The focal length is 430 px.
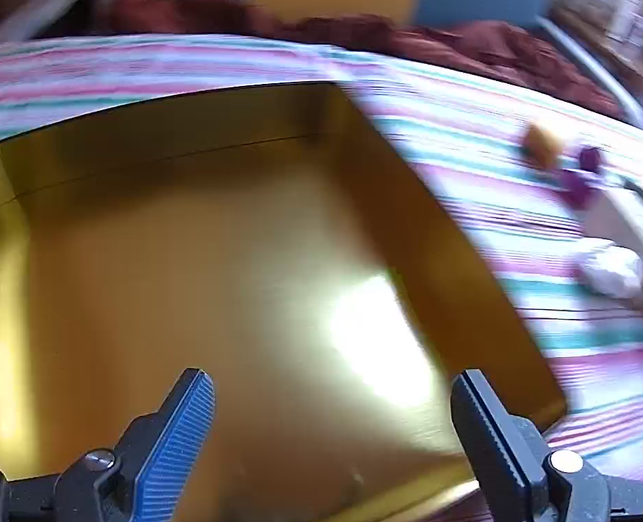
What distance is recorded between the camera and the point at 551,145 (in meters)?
0.372

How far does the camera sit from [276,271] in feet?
0.821

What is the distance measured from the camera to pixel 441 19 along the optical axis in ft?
2.915

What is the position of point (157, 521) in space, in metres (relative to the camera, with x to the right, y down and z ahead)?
(-0.033, 0.052, 0.069)

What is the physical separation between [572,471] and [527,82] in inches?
29.52

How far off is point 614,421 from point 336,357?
0.616 feet

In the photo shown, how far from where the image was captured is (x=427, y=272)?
0.253 meters

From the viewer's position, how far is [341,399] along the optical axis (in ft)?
0.681

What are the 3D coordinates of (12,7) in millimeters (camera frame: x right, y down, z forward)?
(-974, -787, 895)

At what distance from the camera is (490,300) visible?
0.204m

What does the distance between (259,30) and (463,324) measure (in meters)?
0.456

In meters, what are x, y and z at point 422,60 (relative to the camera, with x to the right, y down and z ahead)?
(0.126, -0.254, 0.489)

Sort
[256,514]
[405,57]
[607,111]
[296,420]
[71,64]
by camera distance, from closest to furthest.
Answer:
1. [256,514]
2. [296,420]
3. [71,64]
4. [405,57]
5. [607,111]

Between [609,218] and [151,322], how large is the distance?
355 millimetres

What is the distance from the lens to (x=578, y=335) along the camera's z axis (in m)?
0.254

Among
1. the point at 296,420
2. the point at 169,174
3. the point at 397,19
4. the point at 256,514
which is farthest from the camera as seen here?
the point at 397,19

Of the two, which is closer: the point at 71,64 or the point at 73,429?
the point at 73,429

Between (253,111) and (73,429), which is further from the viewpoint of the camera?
(253,111)

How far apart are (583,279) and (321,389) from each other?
0.754 ft

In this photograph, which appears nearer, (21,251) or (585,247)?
(21,251)

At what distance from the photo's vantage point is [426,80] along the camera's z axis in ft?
1.472

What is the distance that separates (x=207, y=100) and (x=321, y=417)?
0.218 metres

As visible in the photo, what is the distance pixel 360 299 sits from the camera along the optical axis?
0.246m
